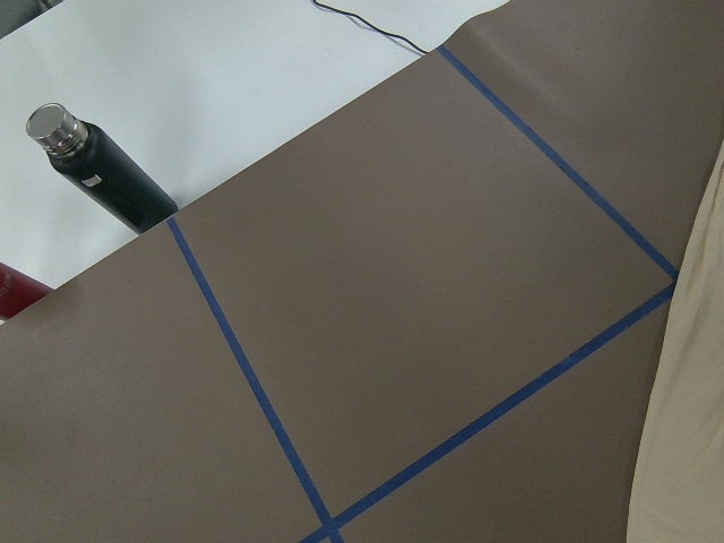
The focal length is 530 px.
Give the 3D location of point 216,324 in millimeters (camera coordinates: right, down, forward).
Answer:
(-159, 54, 573)

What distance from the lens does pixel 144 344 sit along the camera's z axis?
1.902ft

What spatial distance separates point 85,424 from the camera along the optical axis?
0.556 metres

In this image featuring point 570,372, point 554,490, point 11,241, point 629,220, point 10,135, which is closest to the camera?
point 554,490

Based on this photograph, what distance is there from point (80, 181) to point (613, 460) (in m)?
0.624

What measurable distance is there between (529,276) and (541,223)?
0.062 metres

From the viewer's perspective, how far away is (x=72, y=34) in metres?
0.970

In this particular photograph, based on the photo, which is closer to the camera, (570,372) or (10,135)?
(570,372)

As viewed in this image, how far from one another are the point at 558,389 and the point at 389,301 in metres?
0.182

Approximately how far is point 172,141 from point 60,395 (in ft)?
1.392

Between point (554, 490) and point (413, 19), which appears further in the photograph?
point (413, 19)

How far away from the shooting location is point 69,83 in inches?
36.23

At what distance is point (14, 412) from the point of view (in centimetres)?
57.6

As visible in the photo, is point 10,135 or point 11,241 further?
point 10,135

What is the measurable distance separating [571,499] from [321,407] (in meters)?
0.237

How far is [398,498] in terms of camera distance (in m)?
0.473

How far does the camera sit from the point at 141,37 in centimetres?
93.1

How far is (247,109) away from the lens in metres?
0.823

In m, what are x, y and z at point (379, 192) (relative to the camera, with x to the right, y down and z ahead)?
(0.019, -0.093, 0.600)

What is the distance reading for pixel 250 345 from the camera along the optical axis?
0.556 metres

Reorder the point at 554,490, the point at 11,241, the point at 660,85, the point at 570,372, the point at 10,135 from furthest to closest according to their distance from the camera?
the point at 10,135, the point at 11,241, the point at 660,85, the point at 570,372, the point at 554,490

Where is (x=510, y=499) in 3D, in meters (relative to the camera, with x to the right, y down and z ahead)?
(0.128, 0.195, 0.456)

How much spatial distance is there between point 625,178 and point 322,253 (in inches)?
12.99
